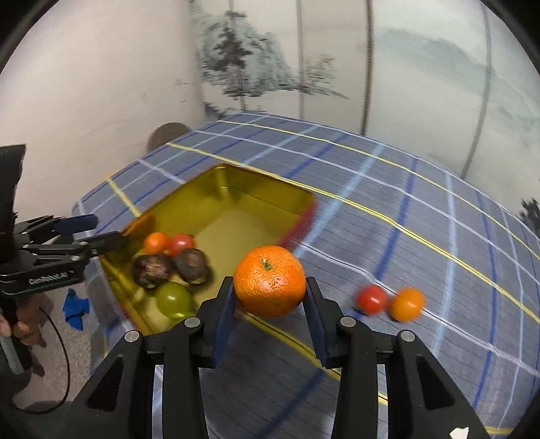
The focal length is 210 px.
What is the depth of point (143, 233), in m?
0.247
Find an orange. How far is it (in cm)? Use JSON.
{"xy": [269, 282], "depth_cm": 9.6}
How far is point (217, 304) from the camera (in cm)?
8.8
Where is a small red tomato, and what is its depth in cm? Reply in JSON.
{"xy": [372, 299], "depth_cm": 16.8}
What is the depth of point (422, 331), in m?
0.154
